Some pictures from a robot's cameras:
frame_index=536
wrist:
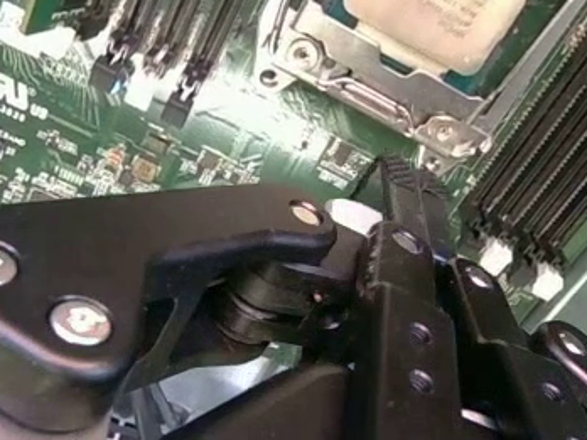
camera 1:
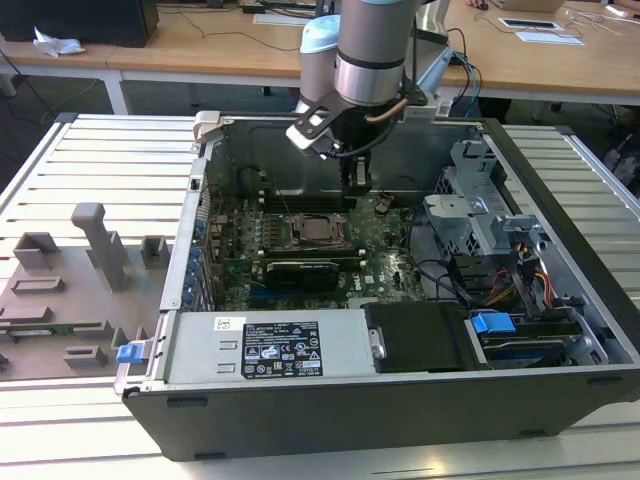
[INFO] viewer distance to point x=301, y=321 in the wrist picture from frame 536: 114 mm
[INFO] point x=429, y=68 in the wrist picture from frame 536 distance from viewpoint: 185 mm
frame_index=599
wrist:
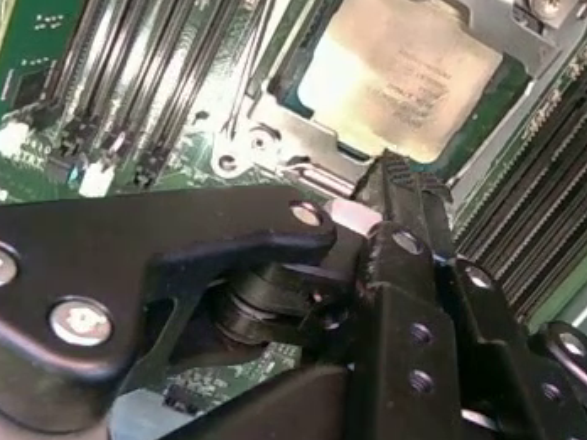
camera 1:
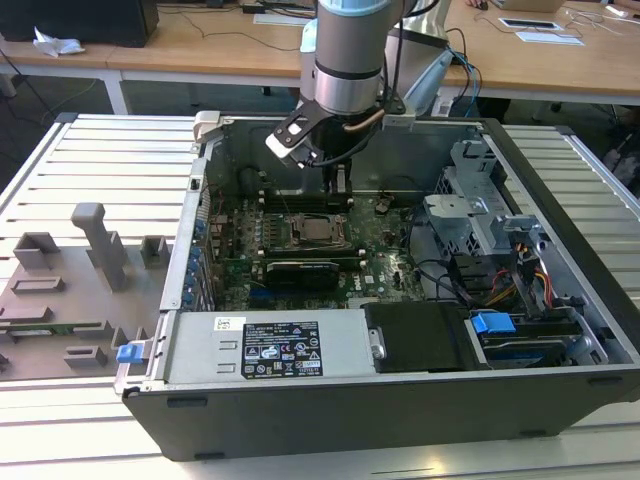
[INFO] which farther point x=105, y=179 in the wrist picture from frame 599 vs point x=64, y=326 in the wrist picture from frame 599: point x=105, y=179 in the wrist picture from frame 599
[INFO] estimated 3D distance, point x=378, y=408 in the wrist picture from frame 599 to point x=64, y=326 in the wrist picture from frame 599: 34 mm
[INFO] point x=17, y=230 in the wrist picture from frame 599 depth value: 79 mm
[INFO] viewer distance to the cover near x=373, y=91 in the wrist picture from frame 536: 191 mm
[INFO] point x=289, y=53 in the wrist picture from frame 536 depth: 185 mm
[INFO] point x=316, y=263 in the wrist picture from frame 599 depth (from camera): 110 mm
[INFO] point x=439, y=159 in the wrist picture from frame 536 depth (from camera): 205 mm
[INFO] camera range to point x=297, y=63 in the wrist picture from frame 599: 174 mm
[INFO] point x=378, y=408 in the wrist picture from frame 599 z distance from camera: 73 mm
